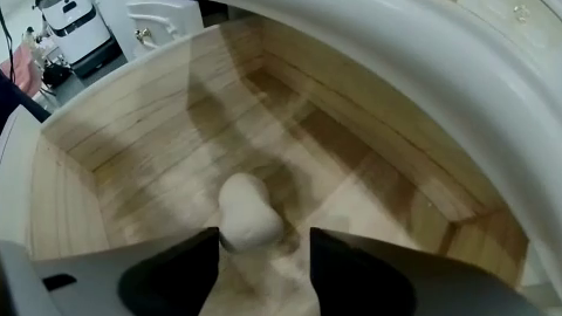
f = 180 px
- length (the beige egg-shaped makeup sponge): 4.8 cm
- estimated depth of the beige egg-shaped makeup sponge: 10.3 cm
